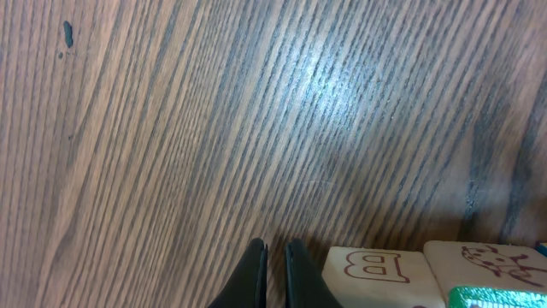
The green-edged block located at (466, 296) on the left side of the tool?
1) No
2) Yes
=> 1
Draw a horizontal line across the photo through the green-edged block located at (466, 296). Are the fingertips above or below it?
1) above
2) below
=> 1
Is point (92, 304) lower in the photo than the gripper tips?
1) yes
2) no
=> 1
